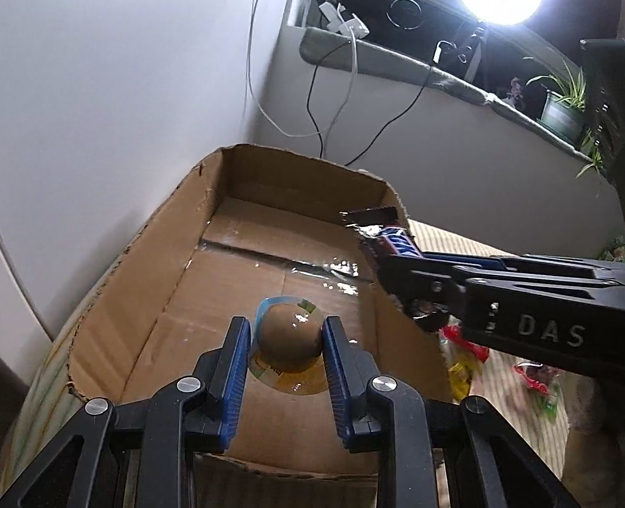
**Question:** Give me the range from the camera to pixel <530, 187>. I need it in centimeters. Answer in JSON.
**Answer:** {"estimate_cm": 65.5}

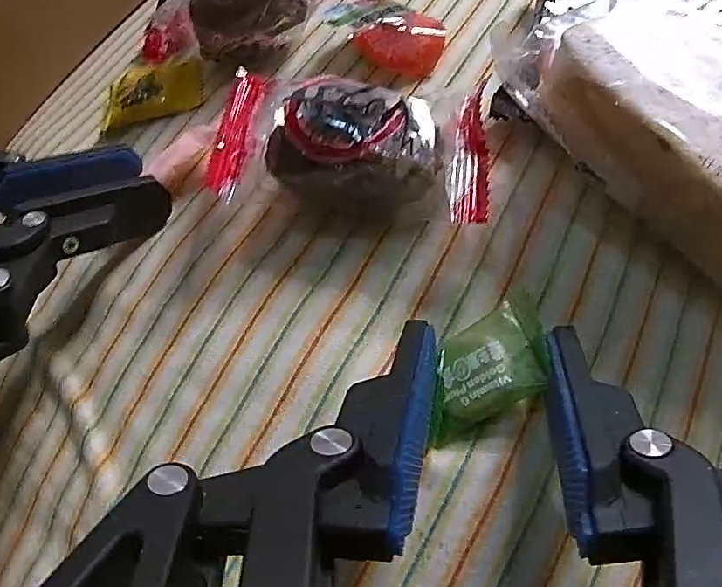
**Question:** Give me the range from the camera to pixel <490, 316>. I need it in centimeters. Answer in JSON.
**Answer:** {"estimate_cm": 12.6}

